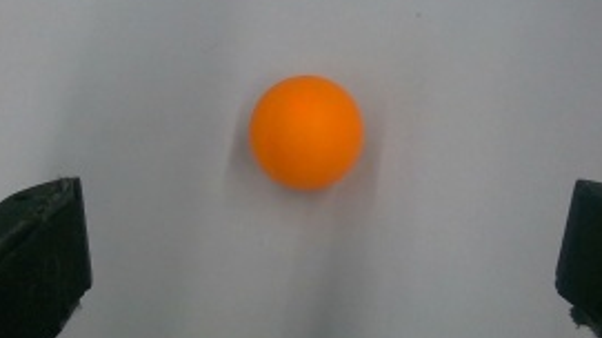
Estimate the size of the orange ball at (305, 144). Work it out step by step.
Real size: about 3.9 cm
Endpoints: (305, 76), (305, 190)
Size in pixels = 190 - 76 = 114 px
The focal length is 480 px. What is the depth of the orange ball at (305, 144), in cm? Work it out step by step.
Distance from the camera = focal length * real size / size in pixels = 480 * 3.9 / 114 = 16.4 cm
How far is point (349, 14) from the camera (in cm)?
20.7
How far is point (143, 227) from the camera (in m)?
0.201
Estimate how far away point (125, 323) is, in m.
0.193
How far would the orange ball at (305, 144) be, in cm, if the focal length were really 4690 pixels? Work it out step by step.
Distance from the camera = focal length * real size / size in pixels = 4690 * 3.9 / 114 = 160.4 cm
